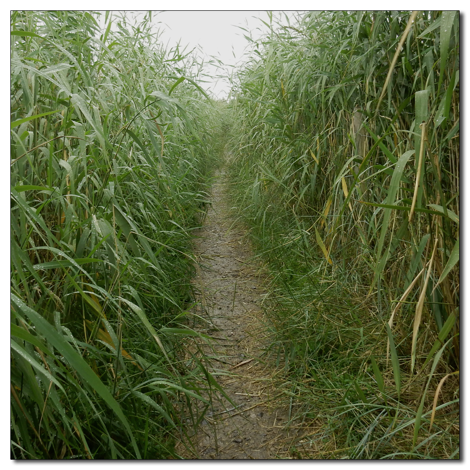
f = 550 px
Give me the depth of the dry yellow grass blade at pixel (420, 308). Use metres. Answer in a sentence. The camera is 1.53 meters from the dry yellow grass blade at pixel (420, 308).
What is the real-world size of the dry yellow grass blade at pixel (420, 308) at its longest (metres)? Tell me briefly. Roughly 0.38 meters at its longest.
